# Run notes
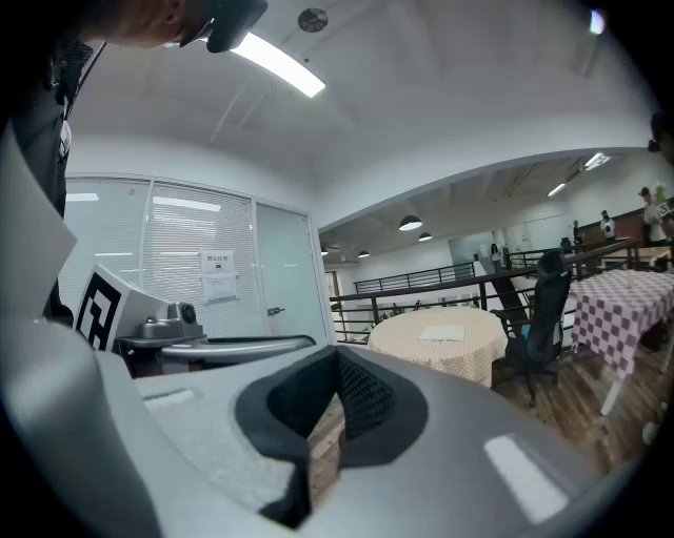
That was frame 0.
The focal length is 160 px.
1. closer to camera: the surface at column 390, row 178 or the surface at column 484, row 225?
the surface at column 390, row 178
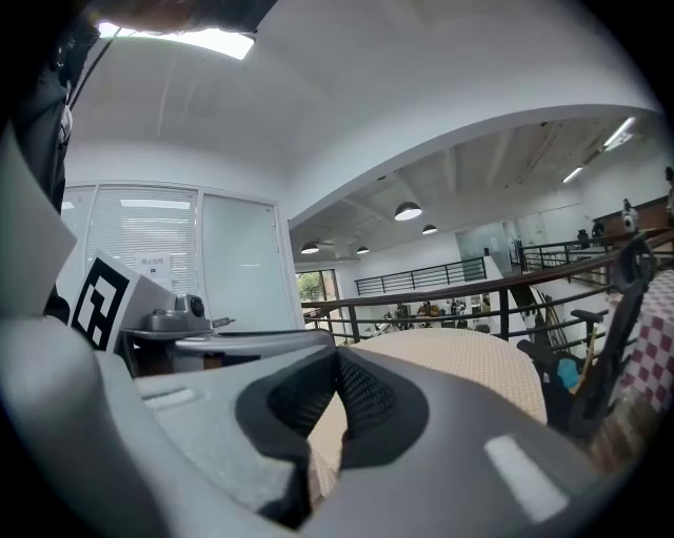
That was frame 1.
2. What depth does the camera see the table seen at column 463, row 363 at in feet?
1.7ft
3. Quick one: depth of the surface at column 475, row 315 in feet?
3.2ft
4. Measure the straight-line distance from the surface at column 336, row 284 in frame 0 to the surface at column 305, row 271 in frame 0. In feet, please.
21.0ft
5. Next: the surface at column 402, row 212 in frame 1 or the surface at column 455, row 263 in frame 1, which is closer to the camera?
the surface at column 402, row 212 in frame 1
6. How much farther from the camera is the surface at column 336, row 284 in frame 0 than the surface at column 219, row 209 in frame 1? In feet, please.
23.7ft
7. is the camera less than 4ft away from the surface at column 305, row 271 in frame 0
no
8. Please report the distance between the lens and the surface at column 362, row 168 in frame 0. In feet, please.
7.3ft
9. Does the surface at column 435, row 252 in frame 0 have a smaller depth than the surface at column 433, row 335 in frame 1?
no
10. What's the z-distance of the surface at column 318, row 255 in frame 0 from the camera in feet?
8.4ft
